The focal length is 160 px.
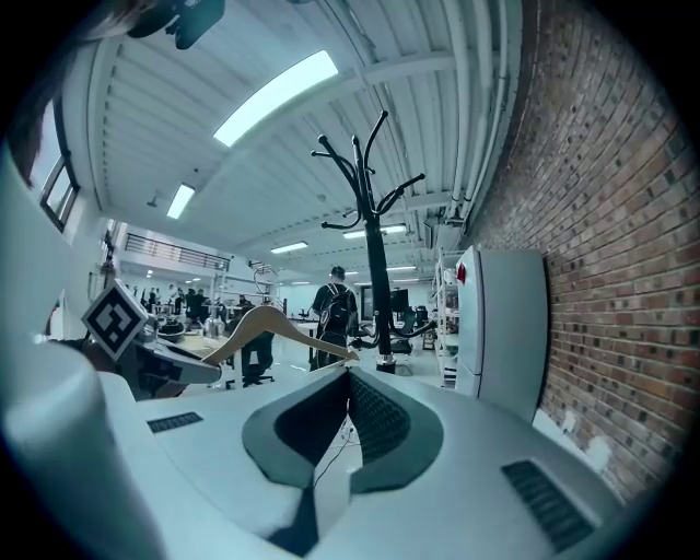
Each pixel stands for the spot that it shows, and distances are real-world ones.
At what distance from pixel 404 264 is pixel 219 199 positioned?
4.517 meters

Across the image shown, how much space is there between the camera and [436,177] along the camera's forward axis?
2.016 metres

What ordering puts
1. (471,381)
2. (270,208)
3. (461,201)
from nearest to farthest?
(471,381) → (461,201) → (270,208)

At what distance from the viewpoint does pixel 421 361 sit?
2.994 metres

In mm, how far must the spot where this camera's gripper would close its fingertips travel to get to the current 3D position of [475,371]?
1198

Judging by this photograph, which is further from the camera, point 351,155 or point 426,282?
point 426,282

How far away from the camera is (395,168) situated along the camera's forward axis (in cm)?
194.2

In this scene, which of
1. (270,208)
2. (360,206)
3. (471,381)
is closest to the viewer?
(360,206)

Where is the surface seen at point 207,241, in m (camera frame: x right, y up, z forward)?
(-4.030, 1.141, 3.690)

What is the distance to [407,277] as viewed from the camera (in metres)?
4.818

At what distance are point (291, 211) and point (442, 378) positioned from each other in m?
3.768

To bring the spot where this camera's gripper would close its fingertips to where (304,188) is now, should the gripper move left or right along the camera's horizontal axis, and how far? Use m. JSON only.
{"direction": "left", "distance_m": 0.718}

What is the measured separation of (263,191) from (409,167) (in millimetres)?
2256

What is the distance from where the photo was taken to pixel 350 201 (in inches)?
106.03

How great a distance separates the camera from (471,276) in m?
0.972

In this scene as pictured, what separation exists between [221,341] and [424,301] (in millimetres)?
4899

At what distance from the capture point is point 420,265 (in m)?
4.404

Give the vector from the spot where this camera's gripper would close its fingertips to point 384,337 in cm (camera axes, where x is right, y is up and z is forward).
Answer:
(9.1, -8.6, 29.0)

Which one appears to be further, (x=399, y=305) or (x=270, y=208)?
(x=399, y=305)

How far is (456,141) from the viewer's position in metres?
1.376

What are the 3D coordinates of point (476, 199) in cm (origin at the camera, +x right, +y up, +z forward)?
(189.7, 124.7, 199.1)

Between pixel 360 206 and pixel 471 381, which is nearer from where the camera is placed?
pixel 360 206

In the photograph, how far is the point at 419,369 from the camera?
2622 mm

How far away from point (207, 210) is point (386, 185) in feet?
11.163

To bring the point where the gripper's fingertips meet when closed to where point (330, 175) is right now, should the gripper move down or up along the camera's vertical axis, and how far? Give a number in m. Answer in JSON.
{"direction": "up", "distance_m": 1.555}

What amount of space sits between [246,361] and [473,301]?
215.6 centimetres

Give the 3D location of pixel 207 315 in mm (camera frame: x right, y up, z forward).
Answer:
(-4593, -1079, 4231)
